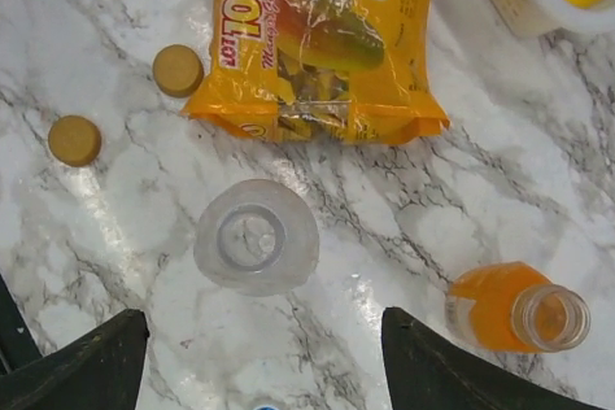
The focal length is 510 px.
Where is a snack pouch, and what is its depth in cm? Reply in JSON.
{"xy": [318, 52], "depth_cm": 34.8}
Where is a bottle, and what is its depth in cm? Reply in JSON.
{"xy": [507, 308], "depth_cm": 31.3}
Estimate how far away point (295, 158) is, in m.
0.410
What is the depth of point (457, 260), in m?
0.405
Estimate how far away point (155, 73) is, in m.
0.405
